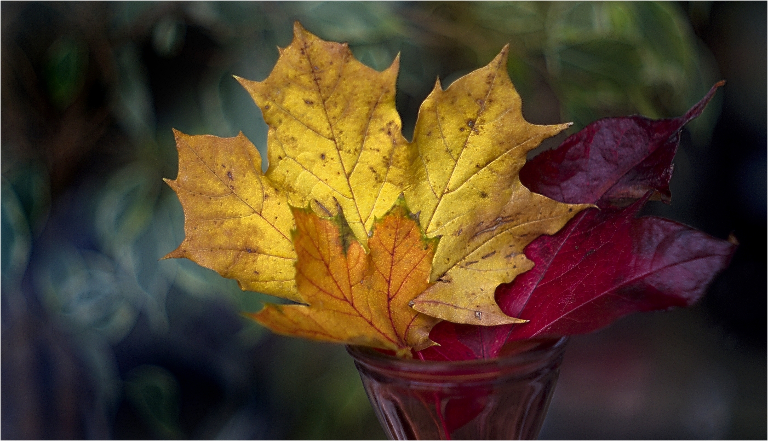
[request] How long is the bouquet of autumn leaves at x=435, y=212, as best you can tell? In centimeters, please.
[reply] It measures roughly 20.6 centimeters.
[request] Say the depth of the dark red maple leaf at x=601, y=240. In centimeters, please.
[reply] Roughly 24.4 centimeters from the viewpoint.
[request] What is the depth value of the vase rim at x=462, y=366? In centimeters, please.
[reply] It's about 24.1 centimeters away.
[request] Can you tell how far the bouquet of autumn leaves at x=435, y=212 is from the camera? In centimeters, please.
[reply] It's 24.6 centimeters away.
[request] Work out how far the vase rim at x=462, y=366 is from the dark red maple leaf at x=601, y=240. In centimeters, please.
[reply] Around 6.8 centimeters.
